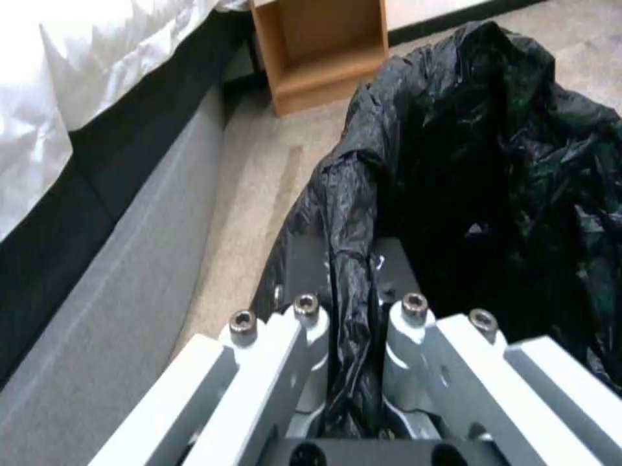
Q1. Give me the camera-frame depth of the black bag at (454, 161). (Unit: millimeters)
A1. 171

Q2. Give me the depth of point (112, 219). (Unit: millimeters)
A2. 500

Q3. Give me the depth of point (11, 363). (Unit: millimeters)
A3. 347

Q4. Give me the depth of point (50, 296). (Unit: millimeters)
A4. 394

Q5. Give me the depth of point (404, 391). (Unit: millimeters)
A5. 97

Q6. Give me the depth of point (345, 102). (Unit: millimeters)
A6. 1045

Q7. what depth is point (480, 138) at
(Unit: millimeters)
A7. 169

